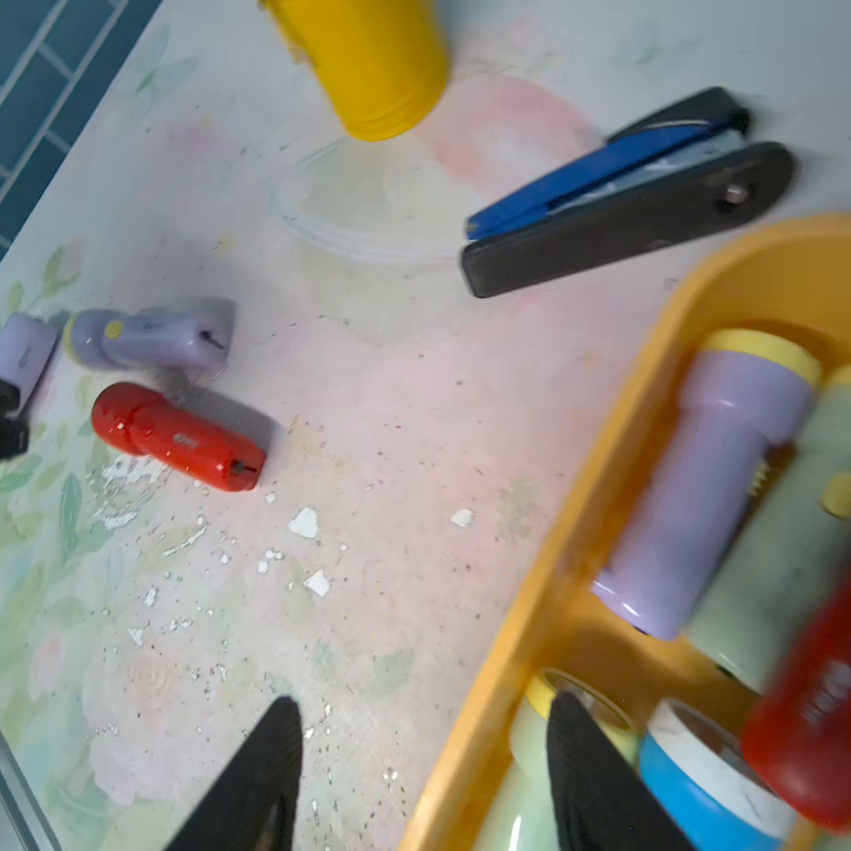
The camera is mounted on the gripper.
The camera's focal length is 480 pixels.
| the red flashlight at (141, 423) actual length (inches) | 4.9 |
